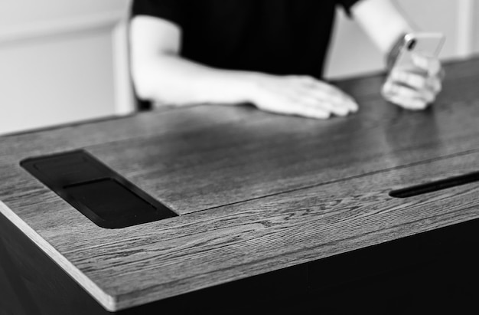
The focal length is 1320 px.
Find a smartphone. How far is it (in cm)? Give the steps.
Location: (415, 49)
Edges: (382, 93), (435, 33)
Span in pixels = sqrt((435 - 382)**2 + (93 - 33)**2) = 80 px
True span ~ 13.1 cm
Depth = focal length * true span / span in pixels = 1320 * 13.1 / 80 = 216.2 cm
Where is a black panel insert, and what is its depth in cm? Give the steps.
Location: (96, 190)
Edges: (24, 159), (173, 216)
Span in pixels = sqrt((173 - 24)**2 + (216 - 159)**2) = 160 px
True span ~ 21.4 cm
Depth = focal length * true span / span in pixels = 1320 * 21.4 / 160 = 176.5 cm
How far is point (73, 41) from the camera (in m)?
2.729
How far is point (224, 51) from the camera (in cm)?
240.0
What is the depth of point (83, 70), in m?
2.755
